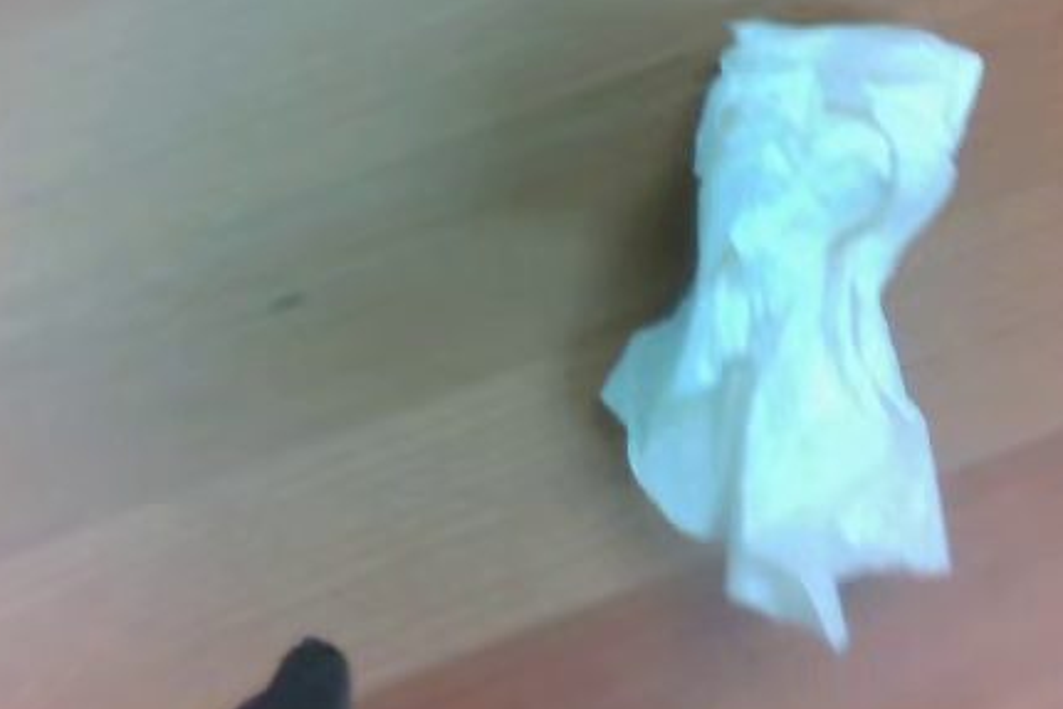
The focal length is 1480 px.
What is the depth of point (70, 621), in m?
0.24
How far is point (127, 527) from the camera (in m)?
0.24
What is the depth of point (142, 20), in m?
0.24
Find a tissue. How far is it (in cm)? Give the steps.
Position in the image: (812, 319)
Opposite edges: (765, 613), (807, 27)
Size in pixels = √((807 - 765)² + (613 - 27)²) = 588 px
Actual size ≈ 8.9 cm
Distance from the camera = focal length · actual size / size in pixels = 1480 · 8.9 / 588 = 22.4 cm
